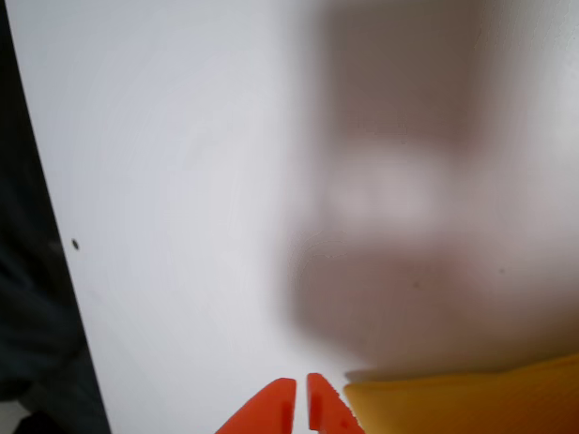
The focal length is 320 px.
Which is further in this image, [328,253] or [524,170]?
[328,253]

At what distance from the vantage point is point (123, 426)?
0.946 feet

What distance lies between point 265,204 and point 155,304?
0.11m

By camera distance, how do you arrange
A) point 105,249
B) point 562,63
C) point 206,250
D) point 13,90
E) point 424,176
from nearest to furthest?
point 562,63
point 424,176
point 206,250
point 105,249
point 13,90

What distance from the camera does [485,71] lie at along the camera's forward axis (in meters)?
0.07

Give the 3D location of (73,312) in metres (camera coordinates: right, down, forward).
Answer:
(-0.244, 0.108, 0.365)

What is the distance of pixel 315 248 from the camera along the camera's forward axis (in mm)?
115

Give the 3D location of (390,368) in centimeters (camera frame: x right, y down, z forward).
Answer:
(3.6, 5.4, 11.6)

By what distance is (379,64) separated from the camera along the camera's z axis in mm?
85

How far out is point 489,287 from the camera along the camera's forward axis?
0.09 m

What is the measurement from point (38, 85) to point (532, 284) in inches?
9.01

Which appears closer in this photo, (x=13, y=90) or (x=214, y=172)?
(x=214, y=172)

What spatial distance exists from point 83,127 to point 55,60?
3.3 centimetres

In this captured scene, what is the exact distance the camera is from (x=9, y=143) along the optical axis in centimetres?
26.3

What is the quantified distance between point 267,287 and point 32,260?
0.30 metres

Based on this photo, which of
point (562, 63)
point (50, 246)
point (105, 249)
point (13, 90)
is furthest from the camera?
point (50, 246)

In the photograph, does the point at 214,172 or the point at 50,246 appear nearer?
the point at 214,172

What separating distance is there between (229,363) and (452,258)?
0.407 feet

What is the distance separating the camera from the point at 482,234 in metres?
0.09

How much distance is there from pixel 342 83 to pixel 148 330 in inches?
7.20

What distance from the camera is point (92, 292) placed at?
8.79 inches

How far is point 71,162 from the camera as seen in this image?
0.18m

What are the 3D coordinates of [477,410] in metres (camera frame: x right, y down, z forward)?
(0.054, 0.056, 0.094)
